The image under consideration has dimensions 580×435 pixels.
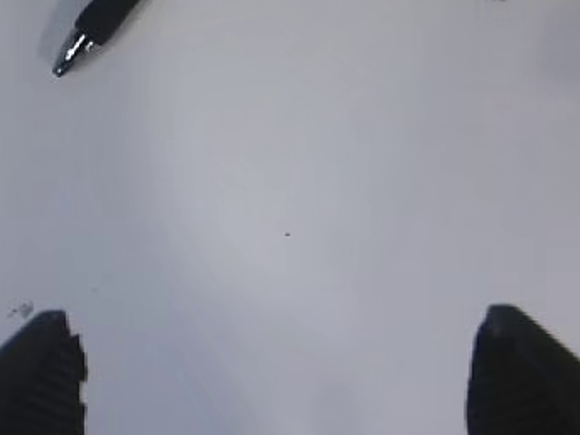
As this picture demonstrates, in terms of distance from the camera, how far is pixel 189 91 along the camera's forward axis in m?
0.267

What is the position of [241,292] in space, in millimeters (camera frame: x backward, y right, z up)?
(-291, -17, -26)

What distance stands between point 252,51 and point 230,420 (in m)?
0.134

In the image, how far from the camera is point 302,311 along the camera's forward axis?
11.65 inches

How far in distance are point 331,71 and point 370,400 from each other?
0.123 meters

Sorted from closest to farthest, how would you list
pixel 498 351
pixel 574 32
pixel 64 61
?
pixel 498 351 → pixel 64 61 → pixel 574 32

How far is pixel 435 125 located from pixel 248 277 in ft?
0.272

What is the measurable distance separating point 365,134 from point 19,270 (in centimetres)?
12.5

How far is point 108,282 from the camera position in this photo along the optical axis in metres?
0.285

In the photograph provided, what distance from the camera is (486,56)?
0.273 metres

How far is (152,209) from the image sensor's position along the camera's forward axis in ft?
0.914

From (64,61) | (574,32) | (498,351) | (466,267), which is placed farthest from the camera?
(466,267)

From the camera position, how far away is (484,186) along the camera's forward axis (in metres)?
0.288

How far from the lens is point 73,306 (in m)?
0.287

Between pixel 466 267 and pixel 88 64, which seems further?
pixel 466 267

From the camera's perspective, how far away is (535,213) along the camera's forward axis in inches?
11.54

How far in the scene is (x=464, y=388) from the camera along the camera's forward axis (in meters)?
0.312

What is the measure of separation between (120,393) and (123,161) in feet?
0.280

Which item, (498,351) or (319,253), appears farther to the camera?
(319,253)

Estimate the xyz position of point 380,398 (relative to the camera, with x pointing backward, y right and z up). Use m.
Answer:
(-0.310, 0.033, -0.066)

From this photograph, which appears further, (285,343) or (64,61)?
(285,343)

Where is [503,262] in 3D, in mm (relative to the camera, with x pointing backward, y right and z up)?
(-298, 76, -16)
